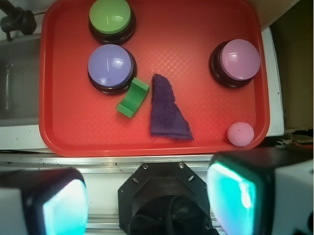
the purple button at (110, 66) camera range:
258 mm.
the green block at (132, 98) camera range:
279 mm.
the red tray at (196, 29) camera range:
296 mm.
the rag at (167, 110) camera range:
277 mm.
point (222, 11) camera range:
299 mm.
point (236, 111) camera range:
290 mm.
